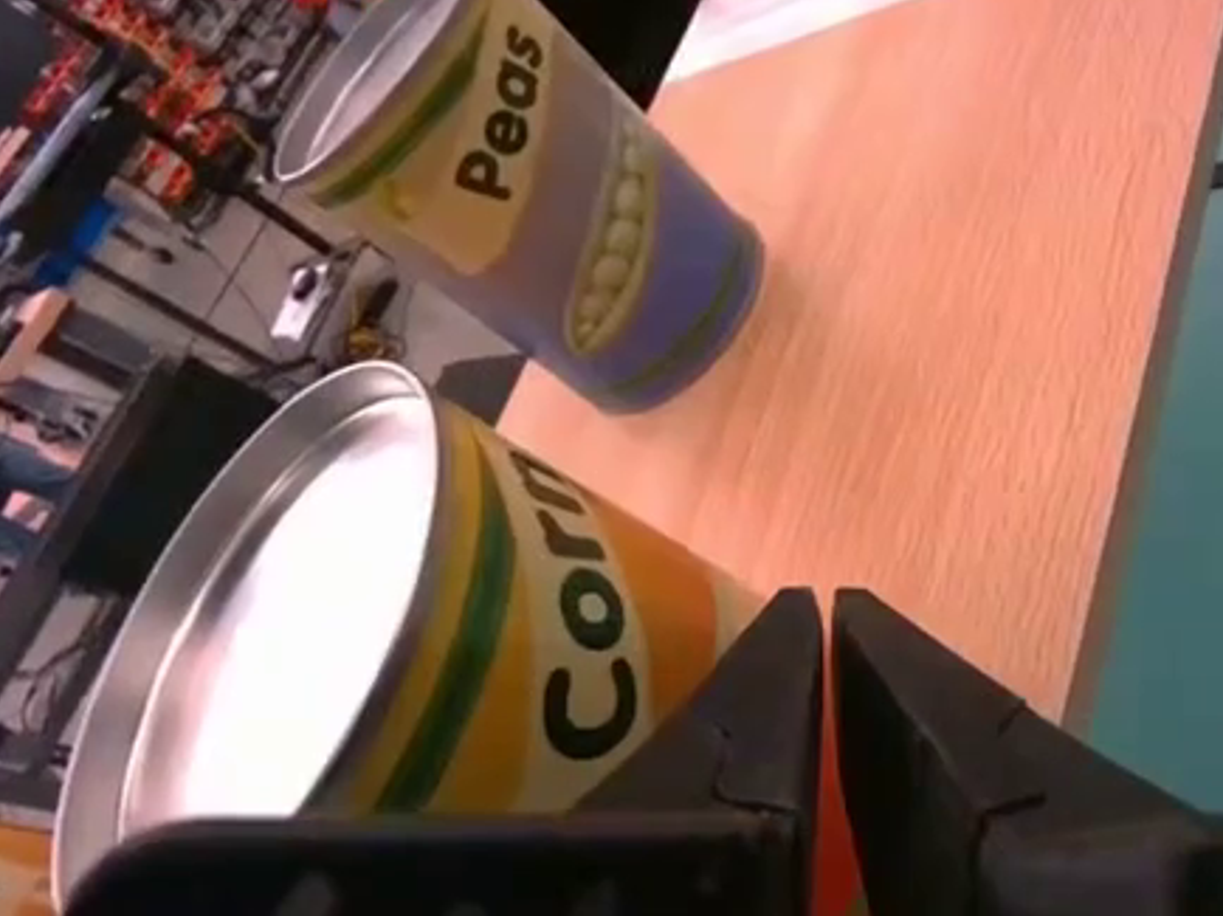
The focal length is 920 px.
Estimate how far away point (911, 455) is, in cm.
18.2
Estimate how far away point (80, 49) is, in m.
2.61
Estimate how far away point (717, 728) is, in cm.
7.0
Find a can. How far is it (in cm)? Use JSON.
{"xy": [466, 139], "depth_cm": 18.6}
